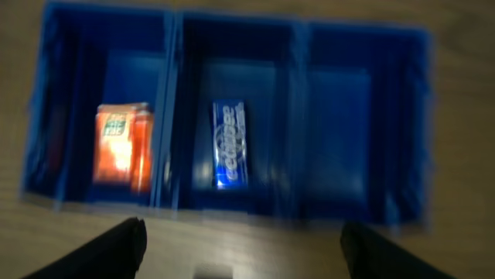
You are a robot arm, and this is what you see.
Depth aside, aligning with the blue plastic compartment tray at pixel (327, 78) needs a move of 8 centimetres right and 0 centimetres up.
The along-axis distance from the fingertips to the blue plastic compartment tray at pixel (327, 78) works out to 20 centimetres.
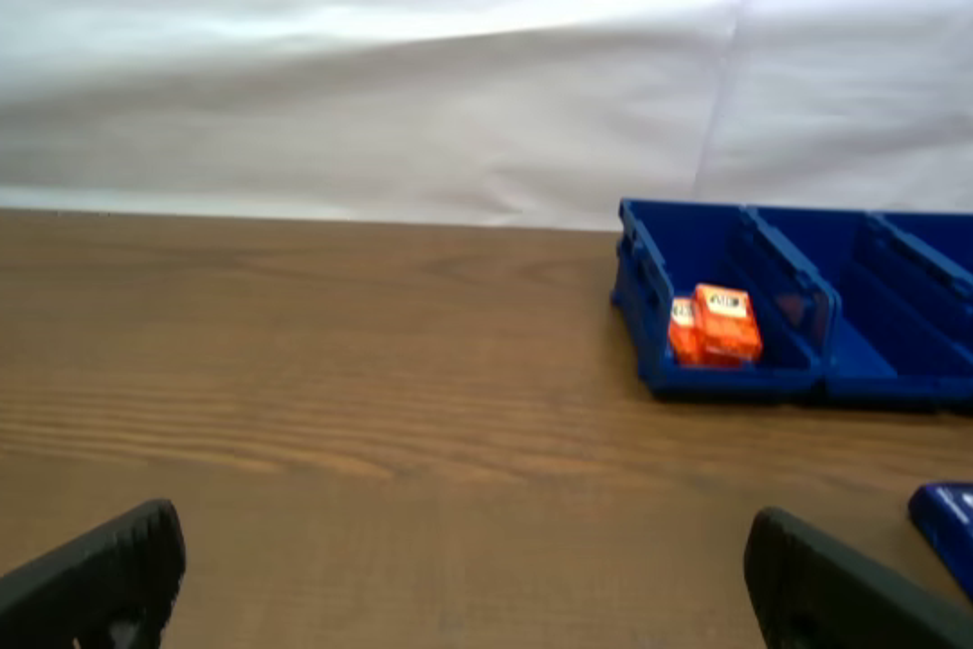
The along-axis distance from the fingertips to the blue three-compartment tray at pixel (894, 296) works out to 32 centimetres.
